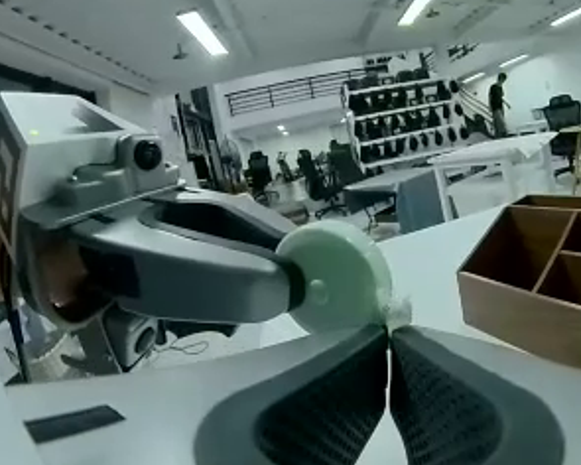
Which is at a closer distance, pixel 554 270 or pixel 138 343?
pixel 138 343

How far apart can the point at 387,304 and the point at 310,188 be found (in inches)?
186.00

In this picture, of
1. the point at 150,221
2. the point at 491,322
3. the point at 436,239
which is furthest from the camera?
the point at 436,239

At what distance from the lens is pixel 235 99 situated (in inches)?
187.16

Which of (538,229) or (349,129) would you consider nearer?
(538,229)

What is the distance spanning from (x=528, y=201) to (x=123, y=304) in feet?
1.375

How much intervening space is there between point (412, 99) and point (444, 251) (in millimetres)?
4611

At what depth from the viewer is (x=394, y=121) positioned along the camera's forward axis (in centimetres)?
432.9

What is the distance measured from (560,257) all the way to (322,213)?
4634 mm

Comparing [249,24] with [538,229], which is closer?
[538,229]

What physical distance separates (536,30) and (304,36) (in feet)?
12.362

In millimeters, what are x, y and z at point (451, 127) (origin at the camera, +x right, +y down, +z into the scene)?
(2661, -1763, 4289)

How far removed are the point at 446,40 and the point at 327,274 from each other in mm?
5069

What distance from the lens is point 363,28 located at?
12.515ft

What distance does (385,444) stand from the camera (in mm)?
218

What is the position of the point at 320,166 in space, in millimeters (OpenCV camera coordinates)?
(457, -1075, 4842)

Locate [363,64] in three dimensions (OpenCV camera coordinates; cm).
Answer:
(106.9, -275.0, 430.0)

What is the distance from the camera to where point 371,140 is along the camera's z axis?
4413 millimetres

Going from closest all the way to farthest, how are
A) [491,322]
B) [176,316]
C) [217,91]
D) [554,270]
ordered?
[176,316] → [554,270] → [491,322] → [217,91]

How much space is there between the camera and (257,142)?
5113 millimetres

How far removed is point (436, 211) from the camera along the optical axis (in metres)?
2.023

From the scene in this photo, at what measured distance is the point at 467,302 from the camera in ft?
0.971

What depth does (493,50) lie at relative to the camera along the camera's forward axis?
132.27 inches
